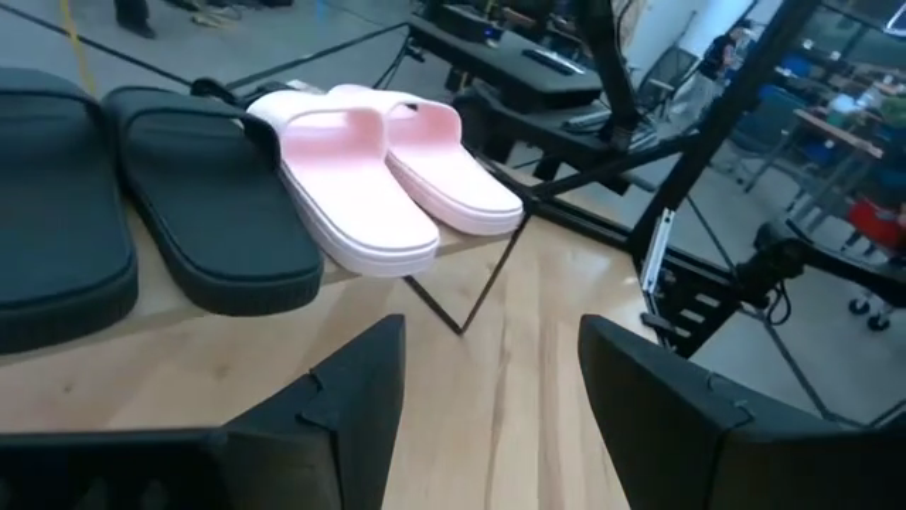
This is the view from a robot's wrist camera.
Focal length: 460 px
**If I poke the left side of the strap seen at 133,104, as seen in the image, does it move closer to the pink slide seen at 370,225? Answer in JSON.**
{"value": "yes"}

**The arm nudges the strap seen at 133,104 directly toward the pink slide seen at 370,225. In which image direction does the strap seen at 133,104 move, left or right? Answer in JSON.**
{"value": "right"}

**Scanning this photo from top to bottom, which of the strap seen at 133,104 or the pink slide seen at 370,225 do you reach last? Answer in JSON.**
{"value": "the pink slide"}

